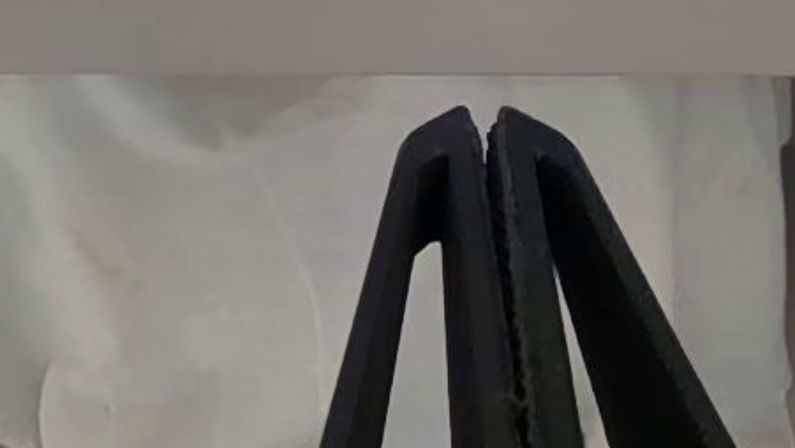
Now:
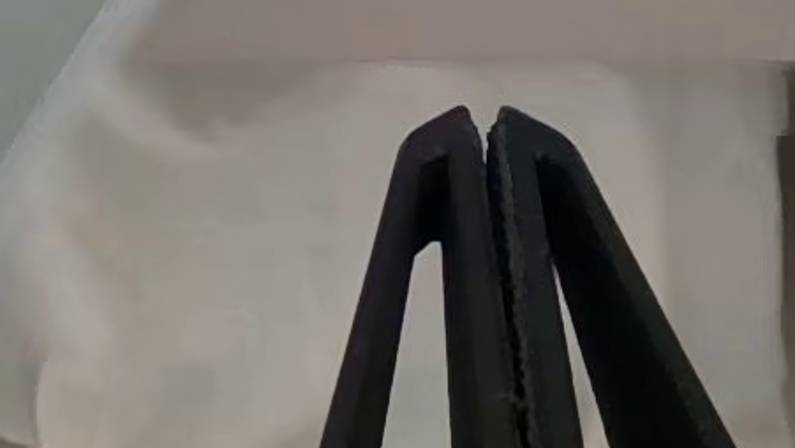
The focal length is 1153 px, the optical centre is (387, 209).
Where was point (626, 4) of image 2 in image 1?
[636, 17]
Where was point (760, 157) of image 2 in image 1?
[766, 165]
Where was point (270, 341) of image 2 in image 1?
[275, 350]
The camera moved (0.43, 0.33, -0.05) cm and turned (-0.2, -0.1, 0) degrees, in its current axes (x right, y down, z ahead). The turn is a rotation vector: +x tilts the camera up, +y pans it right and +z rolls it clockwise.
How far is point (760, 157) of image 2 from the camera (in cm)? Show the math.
Match in image 1: (766, 165)
Lens distortion: small
Without the rotation = (766, 165) rotated by (0.2, 0.1, 0) degrees = (768, 161)
Shift in x = 768 − 760 = 8 px, too small to triangulate
Estimated depth ≈ 61.6 cm
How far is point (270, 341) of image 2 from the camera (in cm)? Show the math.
Match in image 1: (275, 350)
Lens distortion: small
Without the rotation = (275, 350) rotated by (0.2, 0.1, 0) degrees = (277, 346)
Shift in x = 277 − 270 = 7 px, too small to triangulate
Estimated depth ≈ 67.0 cm
